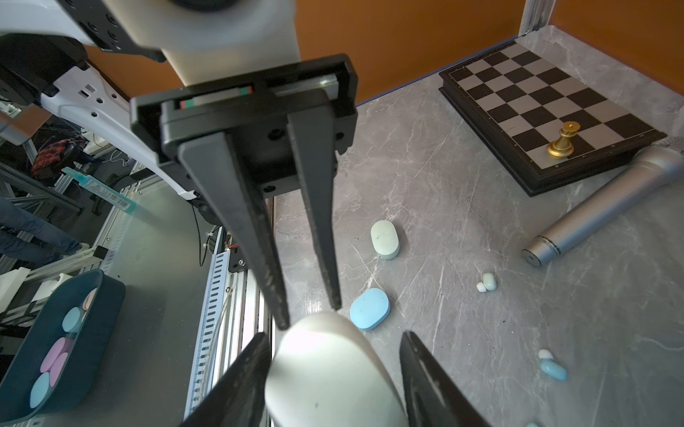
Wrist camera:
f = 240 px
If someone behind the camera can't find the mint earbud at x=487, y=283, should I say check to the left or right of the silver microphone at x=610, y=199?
Left

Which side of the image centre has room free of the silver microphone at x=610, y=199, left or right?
Left

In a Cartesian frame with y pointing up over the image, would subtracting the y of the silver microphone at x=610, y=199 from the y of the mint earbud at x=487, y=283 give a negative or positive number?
Negative

